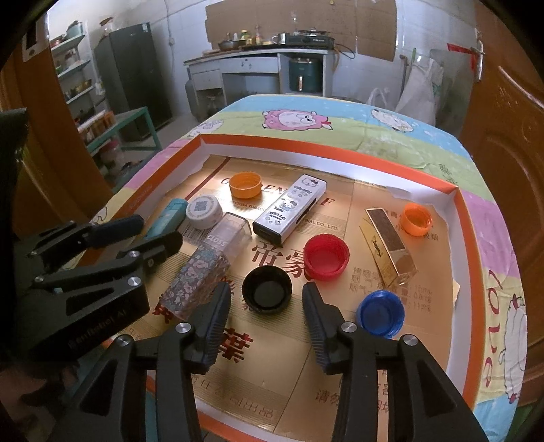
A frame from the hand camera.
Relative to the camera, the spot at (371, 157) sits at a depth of 173 millimeters.
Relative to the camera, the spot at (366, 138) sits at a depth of 263 millimeters.
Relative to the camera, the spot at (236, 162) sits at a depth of 234 millimeters.
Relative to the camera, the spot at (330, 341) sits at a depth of 72 millimeters.
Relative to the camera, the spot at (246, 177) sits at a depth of 195 millimeters.
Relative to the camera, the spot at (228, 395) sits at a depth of 94 millimeters.
